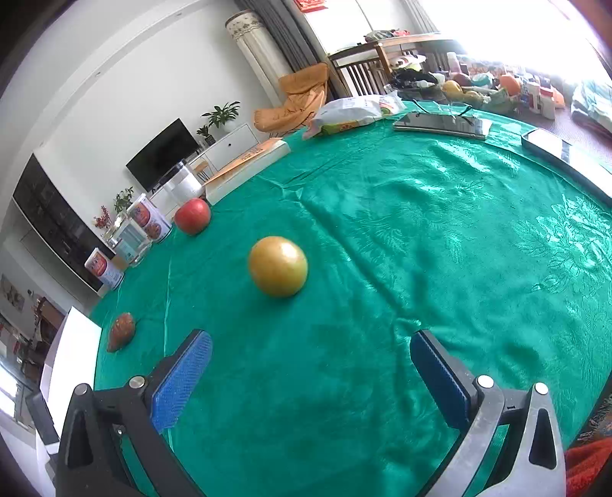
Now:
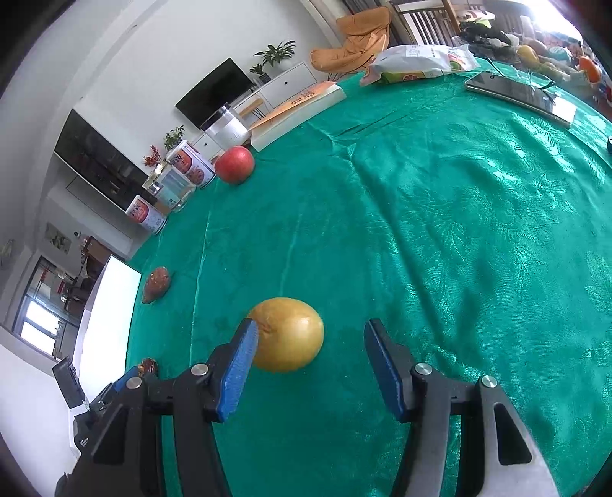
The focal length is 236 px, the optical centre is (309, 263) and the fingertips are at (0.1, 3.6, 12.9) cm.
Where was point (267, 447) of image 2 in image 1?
[264, 455]
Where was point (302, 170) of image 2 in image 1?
[256, 214]
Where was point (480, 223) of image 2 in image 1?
[414, 224]
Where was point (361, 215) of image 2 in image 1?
[313, 239]
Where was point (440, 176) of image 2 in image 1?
[377, 199]
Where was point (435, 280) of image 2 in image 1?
[385, 272]
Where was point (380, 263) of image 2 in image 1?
[337, 271]
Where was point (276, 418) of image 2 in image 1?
[266, 423]
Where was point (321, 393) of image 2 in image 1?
[306, 387]
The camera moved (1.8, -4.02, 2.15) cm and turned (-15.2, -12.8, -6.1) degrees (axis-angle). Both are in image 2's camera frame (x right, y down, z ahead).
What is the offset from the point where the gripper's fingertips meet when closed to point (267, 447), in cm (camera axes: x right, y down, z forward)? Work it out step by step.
Same point in image 1: (264, 455)
Lens distortion: too large to triangulate
Depth by eye ≈ 13.2 cm
Right of the camera ≈ -3.0 cm
Down from the camera ≈ 13.5 cm
Offset = (right, down, depth) − fingertips = (-3.0, 13.5, 13.2) − (0.1, 3.6, 12.9) = (-3.1, 9.9, 0.3) cm
Is that point where the fingertips would close? no
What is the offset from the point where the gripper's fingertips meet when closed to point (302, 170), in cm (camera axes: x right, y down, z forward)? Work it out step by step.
Same point in image 1: (256, 214)
Lens distortion: too large to triangulate
Depth by eye ≈ 28.7 cm
Right of the camera ≈ -0.9 cm
Down from the camera ≈ -11.9 cm
Offset = (right, down, depth) − fingertips = (-0.9, -11.9, 28.7) − (0.1, 3.6, 12.9) = (-1.0, -15.5, 15.8) cm
Is that point where the fingertips would close? no
